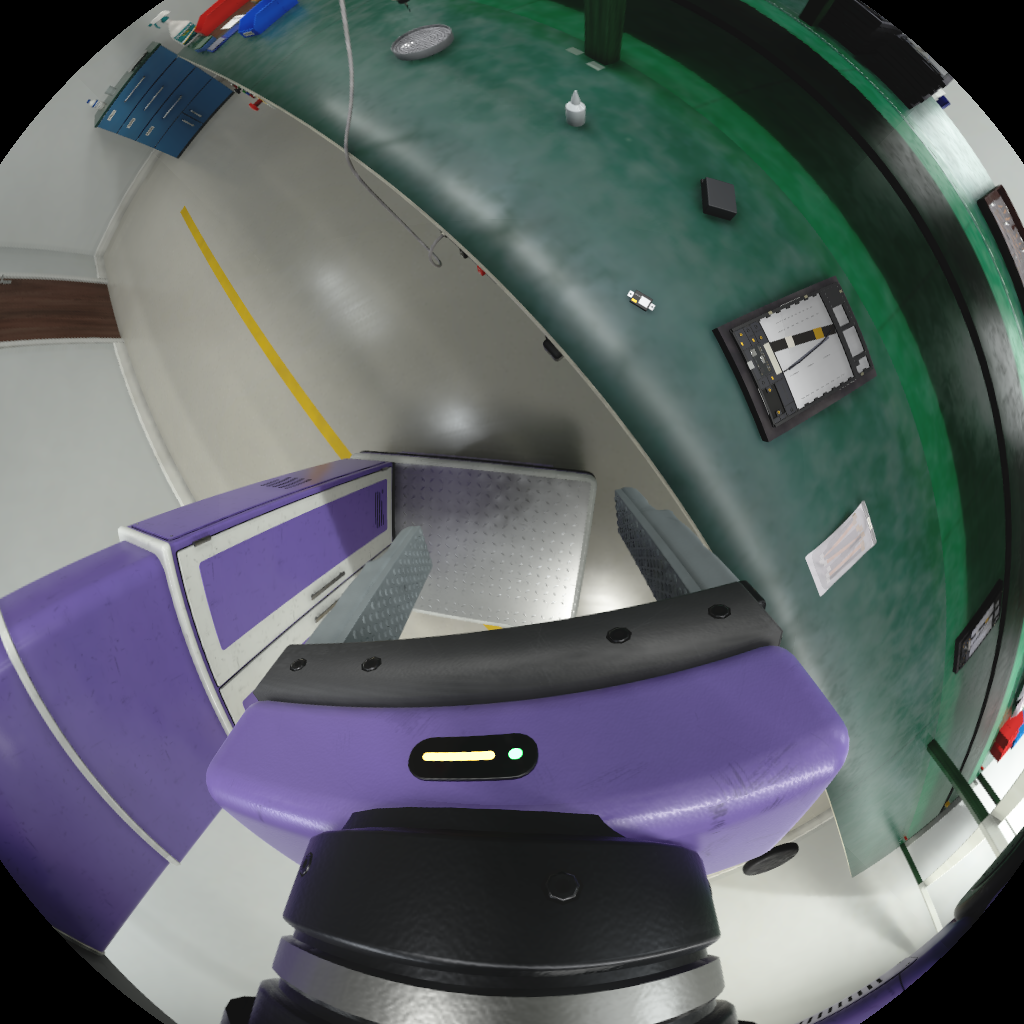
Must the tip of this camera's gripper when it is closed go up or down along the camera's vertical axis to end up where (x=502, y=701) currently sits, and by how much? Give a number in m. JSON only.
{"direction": "down", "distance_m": 0.023}

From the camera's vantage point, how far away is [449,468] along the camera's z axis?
41.11 inches

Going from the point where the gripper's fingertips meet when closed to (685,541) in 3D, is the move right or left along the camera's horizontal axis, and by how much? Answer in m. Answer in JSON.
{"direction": "right", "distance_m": 0.053}

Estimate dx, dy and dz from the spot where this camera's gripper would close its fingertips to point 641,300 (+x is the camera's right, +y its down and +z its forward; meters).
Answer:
(0.145, -0.252, 0.179)

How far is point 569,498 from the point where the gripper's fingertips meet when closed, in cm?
85.0

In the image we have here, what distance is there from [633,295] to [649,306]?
0.074ft

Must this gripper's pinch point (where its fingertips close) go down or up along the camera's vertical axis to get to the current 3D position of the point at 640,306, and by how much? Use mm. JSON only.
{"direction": "up", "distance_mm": 245}

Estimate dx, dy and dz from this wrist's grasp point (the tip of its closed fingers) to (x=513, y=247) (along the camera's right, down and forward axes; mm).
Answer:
(-2, -327, 185)

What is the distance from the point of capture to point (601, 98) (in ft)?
0.92

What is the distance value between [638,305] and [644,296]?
0.57 inches

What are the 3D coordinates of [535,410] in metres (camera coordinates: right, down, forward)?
(0.075, -0.322, 1.154)

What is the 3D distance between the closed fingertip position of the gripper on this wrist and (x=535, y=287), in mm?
336

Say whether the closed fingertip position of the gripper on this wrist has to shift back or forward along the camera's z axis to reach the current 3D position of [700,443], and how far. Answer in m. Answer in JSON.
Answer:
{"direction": "forward", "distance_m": 0.218}

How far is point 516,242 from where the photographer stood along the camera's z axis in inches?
14.51

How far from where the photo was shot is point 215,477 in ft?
4.62

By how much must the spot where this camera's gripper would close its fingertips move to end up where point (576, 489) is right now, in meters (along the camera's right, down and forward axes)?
(0.173, -0.070, 0.826)

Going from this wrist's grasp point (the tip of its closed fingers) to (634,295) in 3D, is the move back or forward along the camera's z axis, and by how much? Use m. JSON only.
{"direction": "forward", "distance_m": 0.179}

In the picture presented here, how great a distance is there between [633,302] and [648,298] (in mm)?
19

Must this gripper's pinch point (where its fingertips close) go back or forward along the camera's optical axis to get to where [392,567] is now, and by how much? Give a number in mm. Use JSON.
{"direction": "back", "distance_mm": 41}

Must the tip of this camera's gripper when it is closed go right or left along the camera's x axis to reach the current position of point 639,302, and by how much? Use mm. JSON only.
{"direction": "right", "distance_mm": 143}
